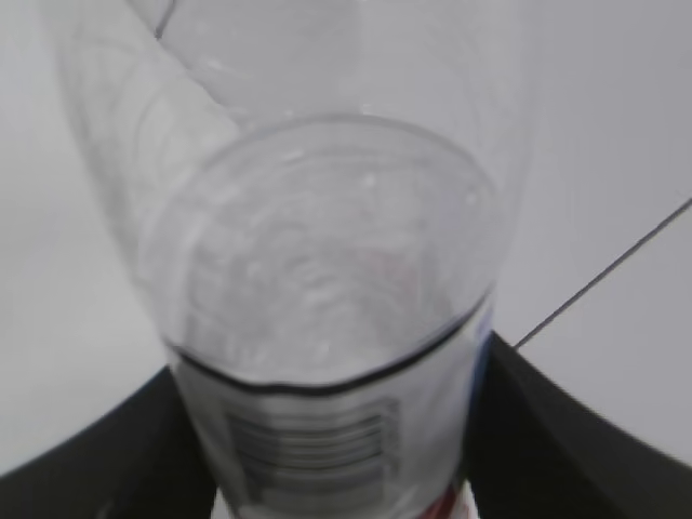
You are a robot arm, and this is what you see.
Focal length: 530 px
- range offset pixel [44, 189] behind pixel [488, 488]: 18 cm
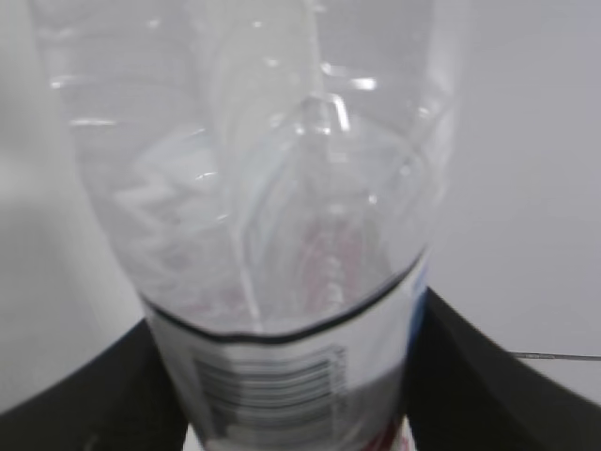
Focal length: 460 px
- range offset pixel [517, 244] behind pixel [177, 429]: 17 cm
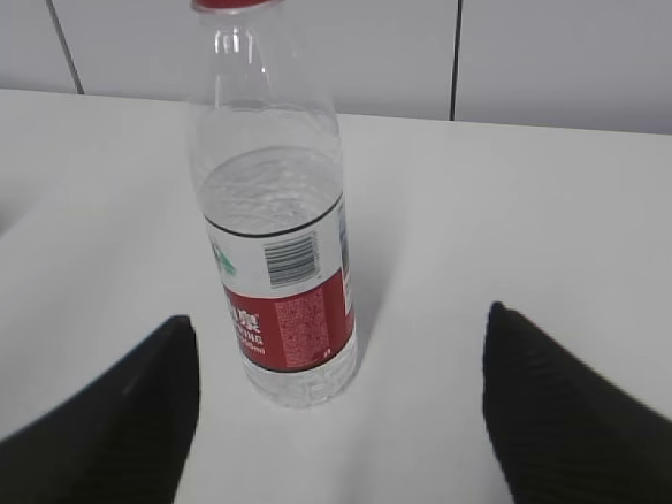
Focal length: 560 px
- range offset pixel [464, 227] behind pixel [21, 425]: 9 cm
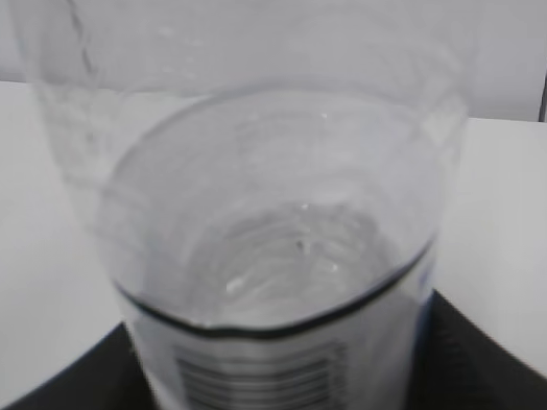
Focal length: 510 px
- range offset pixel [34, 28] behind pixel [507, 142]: 19 cm
